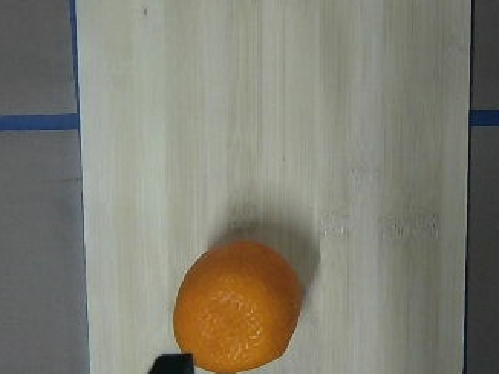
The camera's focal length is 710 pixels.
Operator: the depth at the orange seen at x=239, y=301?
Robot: Around 38.6 centimeters.
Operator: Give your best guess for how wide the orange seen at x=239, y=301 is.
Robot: Roughly 6.8 centimeters.
